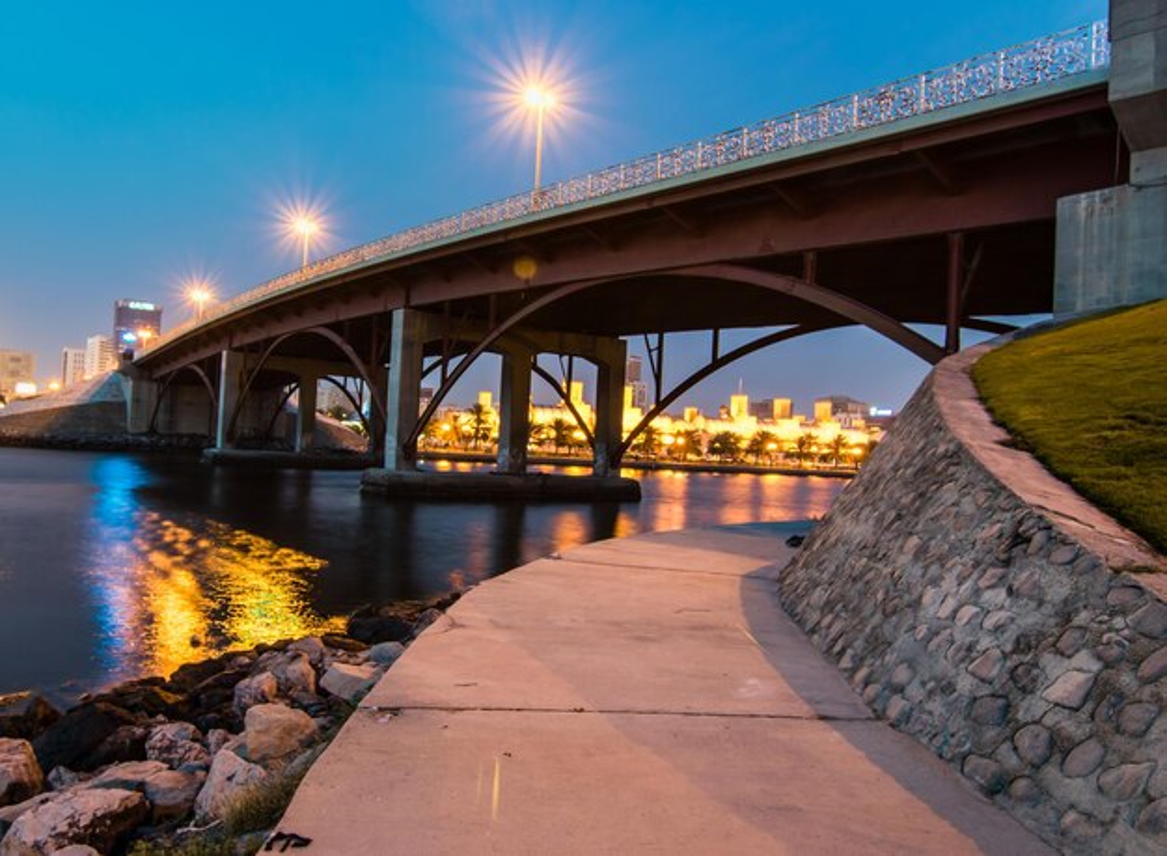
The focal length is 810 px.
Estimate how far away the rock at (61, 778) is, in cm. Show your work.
Opposite edges: (46, 778), (81, 778)
True size ≈ 27.4 cm
Apparent size = 81 - 46 = 35 px
Distance = focal length × true size / apparent size = 810 × 27.4 / 35 = 634.1 cm
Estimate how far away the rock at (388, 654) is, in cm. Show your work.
Opposite edges: (368, 653), (402, 653)
True size ≈ 36.1 cm
Apparent size = 402 - 368 = 34 px
Distance = focal length × true size / apparent size = 810 × 36.1 / 34 = 860.0 cm
